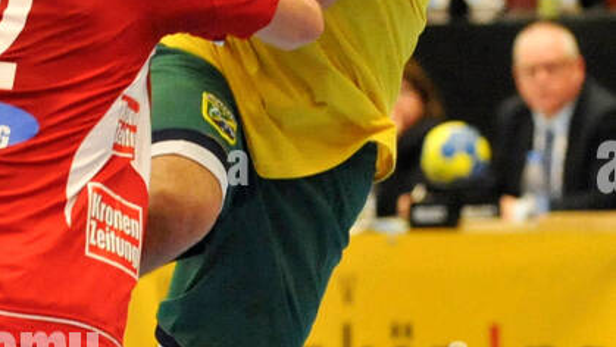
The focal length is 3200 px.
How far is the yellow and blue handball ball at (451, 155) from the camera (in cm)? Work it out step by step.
Endpoints: (420, 155), (491, 155)
Physical size ≈ 27.8 cm
Apparent size = 491 - 420 = 71 px
Depth = focal length · physical size / apparent size = 3200 · 27.8 / 71 = 1253.0 cm
